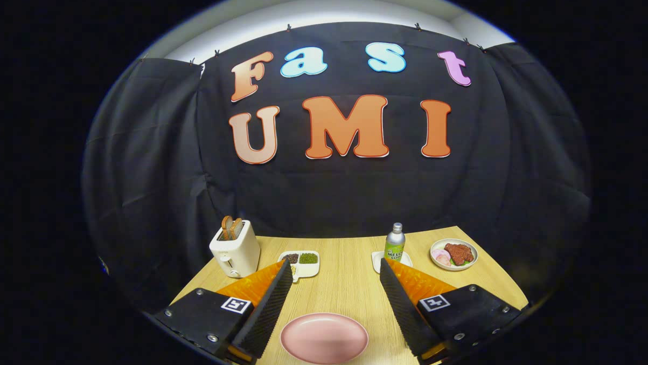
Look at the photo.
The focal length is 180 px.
Need depth of the divided tray @ (x=305, y=268) from the camera. [millimeters]
Around 519 millimeters

How far is the small white dish @ (x=376, y=259) from me, looking through this camera, in millimeters?
Around 545 millimeters

How far into the scene is the spot at (x=461, y=90), counting from the camera, in millimeters?
Around 518 millimeters

What's the distance to the spot at (x=343, y=320) from the camera position, in millimeters?
Around 287 millimeters

The spot at (x=307, y=63): more than 400 millimeters from the lens or not?
Yes

Of the spot at (x=468, y=266) and the spot at (x=350, y=321), which has the smaller depth?
The spot at (x=350, y=321)

How far from the camera would you say the spot at (x=460, y=275) is, in millimeters?
Around 357 millimeters

